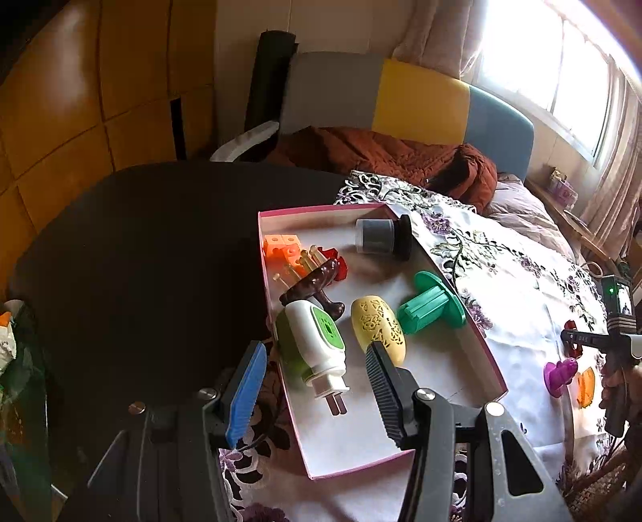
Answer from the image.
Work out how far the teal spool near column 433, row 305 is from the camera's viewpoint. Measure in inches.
Approximately 8.5 inches.
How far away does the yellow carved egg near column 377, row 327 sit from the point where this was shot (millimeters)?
About 203 millimeters.
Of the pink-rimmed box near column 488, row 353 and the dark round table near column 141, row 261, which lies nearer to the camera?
The pink-rimmed box, I think.
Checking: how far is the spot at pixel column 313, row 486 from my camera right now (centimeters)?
The camera is 13.7 centimeters from the spot at pixel column 313, row 486.
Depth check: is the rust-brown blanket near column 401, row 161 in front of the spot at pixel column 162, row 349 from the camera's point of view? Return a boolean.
false
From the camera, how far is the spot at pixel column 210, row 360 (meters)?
It's about 0.203 meters away.
